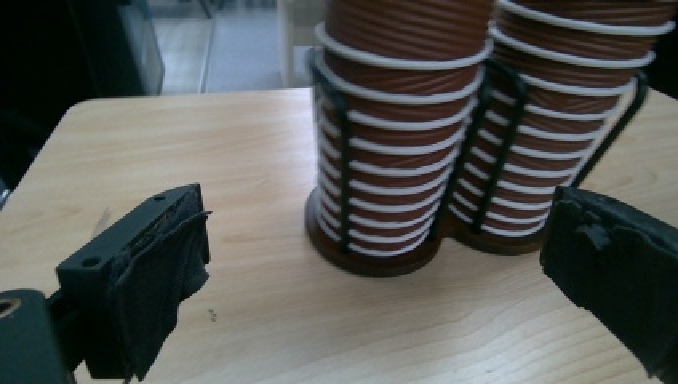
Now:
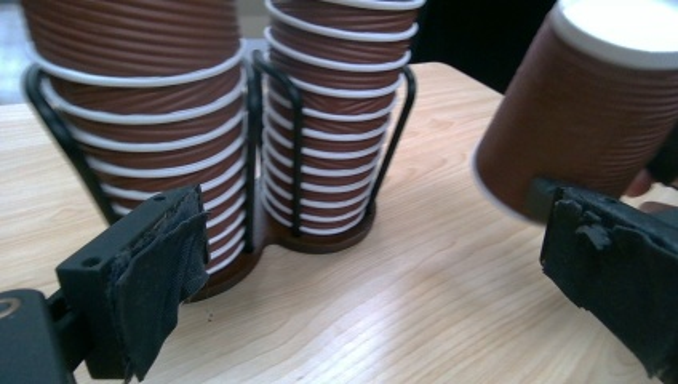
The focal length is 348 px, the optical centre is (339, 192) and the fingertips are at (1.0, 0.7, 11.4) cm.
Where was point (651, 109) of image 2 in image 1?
out of view
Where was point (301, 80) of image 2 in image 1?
[531, 76]
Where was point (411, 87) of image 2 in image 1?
[641, 90]
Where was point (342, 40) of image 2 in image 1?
[591, 35]
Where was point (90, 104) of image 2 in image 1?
[367, 83]
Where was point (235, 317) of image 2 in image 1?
[420, 299]
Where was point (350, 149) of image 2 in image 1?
[559, 150]
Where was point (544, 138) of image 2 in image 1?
out of view
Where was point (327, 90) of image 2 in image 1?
[556, 85]
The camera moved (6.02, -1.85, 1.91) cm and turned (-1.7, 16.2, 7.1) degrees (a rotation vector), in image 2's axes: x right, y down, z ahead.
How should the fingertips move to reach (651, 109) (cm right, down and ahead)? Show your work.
In image 1: out of view, so can't triangulate
Depth by eye ≈ 14.4 cm
Right of the camera ≈ 13.1 cm
Down from the camera ≈ -3.5 cm
Offset = (right, down, depth) - fingertips = (13.1, -3.5, 14.4) - (1.0, 0.7, 11.4) = (12.1, -4.2, 3.0) cm
Between the fingers? no
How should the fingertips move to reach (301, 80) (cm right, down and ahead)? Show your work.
In image 1: (531, 76)
Lens distortion: small
With the camera's turn undone = (531, 76) rotated by (1.7, -16.2, -7.1) degrees = (404, 61)
Shift in x = 404 - 301 = 103 px
Pixels from centre = 404 - 339 = 65 px
Depth = (focal length * move right - pixels from centre * move ahead) / shift = (348 * 6.02 - 65 * 1.91) / 103 = (2094.96 - 124.15) / 103 = 1970.81 / 103 = 19.1 cm
Right of the camera = (x - centre x) * depth / focal length = (301 - 339) * 19.1 / 348 = -2.1 cm
Down from the camera = (y - centre y) * depth / focal length = (80 - 192) * 19.1 / 348 = -6.1 cm
Offset = (right, down, depth) - fingertips = (-2.1, -6.1, 19.1) - (1.0, 0.7, 11.4) = (-3.1, -6.8, 7.7) cm
Between the fingers? no
